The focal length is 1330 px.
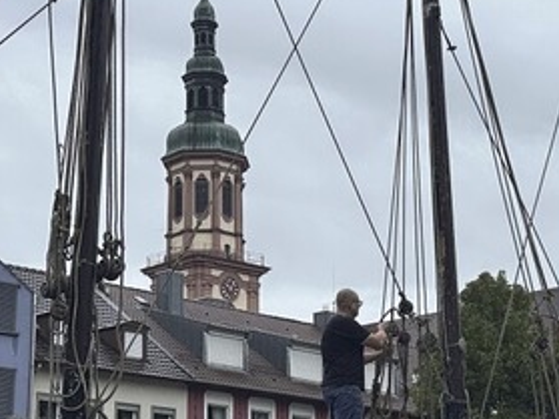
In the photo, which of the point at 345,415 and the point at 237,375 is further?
the point at 237,375

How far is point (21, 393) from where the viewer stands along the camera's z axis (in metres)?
32.5

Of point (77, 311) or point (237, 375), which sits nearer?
point (77, 311)

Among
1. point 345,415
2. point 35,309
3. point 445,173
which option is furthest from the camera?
point 35,309

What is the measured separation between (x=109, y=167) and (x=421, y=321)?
5.14 m

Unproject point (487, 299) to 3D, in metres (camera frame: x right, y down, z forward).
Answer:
(5.23, 2.27, 33.67)

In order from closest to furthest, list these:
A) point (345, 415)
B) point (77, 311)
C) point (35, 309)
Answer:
point (77, 311), point (345, 415), point (35, 309)

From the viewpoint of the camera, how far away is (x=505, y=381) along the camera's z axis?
32928 millimetres

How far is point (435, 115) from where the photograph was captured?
1298 cm

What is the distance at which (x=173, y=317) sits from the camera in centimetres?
3834

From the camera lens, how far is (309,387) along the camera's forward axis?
3911 cm

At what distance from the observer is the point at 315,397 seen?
38109mm

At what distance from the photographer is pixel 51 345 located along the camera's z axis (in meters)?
6.85

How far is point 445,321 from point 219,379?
2477cm

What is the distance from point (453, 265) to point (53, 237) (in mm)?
6077

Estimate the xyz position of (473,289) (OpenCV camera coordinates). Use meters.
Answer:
(4.90, 2.03, 33.84)

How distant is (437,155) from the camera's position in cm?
1274

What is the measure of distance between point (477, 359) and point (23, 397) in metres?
11.2

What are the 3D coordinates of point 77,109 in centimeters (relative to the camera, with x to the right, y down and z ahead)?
(-112, -55, 730)

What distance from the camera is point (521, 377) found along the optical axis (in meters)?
33.0

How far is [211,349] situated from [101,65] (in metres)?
30.6

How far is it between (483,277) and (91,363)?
91.8ft

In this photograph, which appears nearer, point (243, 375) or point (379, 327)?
point (379, 327)
